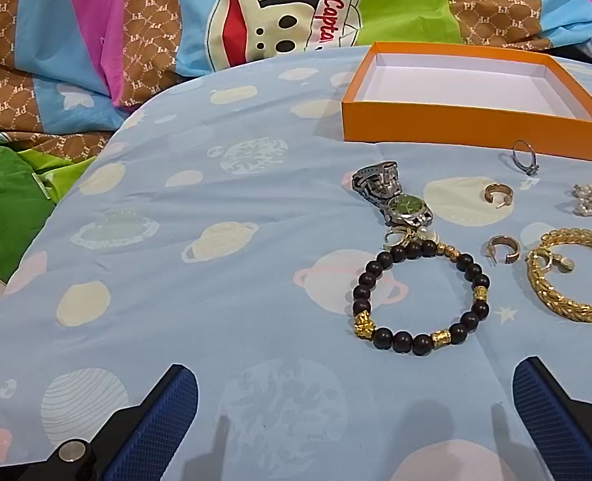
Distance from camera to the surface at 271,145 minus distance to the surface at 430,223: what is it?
Close to 0.096 m.
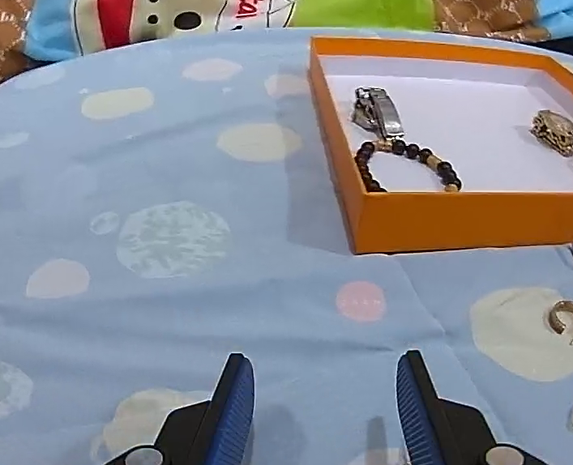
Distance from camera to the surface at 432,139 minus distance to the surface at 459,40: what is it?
Close to -0.152 m.
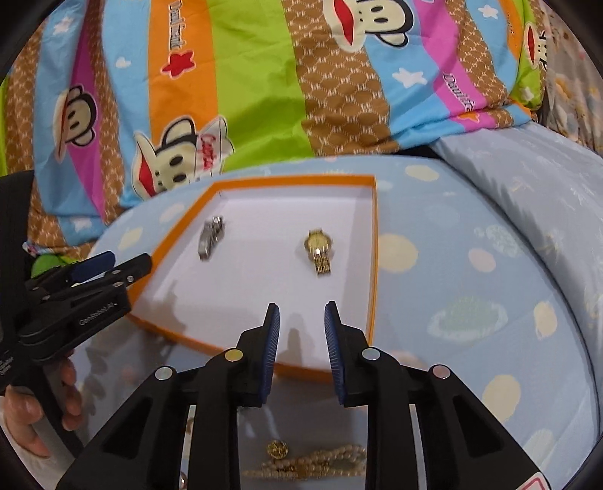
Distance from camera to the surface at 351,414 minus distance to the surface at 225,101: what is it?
Close to -0.207 m.
